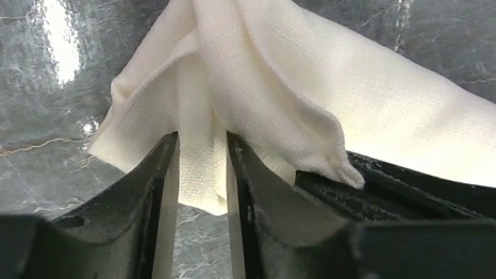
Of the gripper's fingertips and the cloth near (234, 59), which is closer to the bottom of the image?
the gripper's fingertips
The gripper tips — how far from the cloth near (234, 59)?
1.6 in
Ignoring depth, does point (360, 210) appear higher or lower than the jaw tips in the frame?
lower
